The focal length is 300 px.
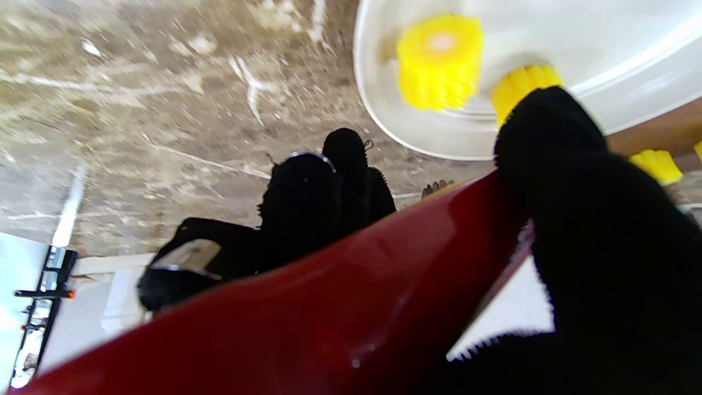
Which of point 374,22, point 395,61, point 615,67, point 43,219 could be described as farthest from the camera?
point 43,219

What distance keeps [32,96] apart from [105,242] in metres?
0.412

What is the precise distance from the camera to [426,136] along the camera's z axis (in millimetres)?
244

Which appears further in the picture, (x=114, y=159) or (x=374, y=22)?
(x=114, y=159)

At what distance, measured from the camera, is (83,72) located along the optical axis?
19.5 cm

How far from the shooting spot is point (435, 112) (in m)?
0.241

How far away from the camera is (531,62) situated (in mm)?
206

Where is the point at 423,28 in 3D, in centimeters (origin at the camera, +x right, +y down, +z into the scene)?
(4.4, -8.9, 15.8)

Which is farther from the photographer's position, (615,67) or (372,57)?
(615,67)

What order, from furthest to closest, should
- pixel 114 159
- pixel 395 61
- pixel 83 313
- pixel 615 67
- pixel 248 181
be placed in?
pixel 83 313 → pixel 248 181 → pixel 114 159 → pixel 615 67 → pixel 395 61

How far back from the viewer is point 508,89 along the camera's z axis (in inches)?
8.34

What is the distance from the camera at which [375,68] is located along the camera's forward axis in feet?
0.564

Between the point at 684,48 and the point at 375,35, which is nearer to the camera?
the point at 375,35

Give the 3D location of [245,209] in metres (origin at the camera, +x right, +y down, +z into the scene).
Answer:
(-0.138, 0.019, 0.436)

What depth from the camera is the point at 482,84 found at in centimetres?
22.2

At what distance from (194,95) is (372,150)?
6.53 inches

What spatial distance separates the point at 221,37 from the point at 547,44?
20.6 cm

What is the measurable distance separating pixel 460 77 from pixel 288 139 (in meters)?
0.168

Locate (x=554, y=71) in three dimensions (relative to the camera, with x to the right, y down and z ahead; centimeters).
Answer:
(15.2, -8.9, 21.1)

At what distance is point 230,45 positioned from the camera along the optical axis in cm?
18.5

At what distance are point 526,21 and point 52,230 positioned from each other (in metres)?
0.653

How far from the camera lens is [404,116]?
22.3 cm

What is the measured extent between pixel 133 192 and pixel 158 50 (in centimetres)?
23.8
